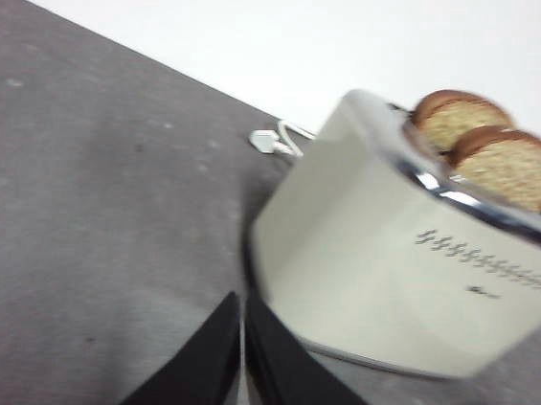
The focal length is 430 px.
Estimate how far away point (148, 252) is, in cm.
37.1
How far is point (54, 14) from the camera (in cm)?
66.7
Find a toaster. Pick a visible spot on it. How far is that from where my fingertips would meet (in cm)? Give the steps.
Where the fingertips would meet: pixel (246, 303), depth ~ 12.3 cm
Toaster: pixel (379, 265), depth ~ 30.2 cm
Ahead = object depth - fingertip depth = 30.2 - 12.3 = 17.9 cm
Right of the fingertips ~ 9.4 cm
Down from the fingertips ~ 1.7 cm
Distance = sqrt(ahead**2 + right**2 + down**2) = sqrt(17.9**2 + 9.4**2 + 1.7**2) = 20.3 cm
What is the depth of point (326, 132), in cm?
36.0
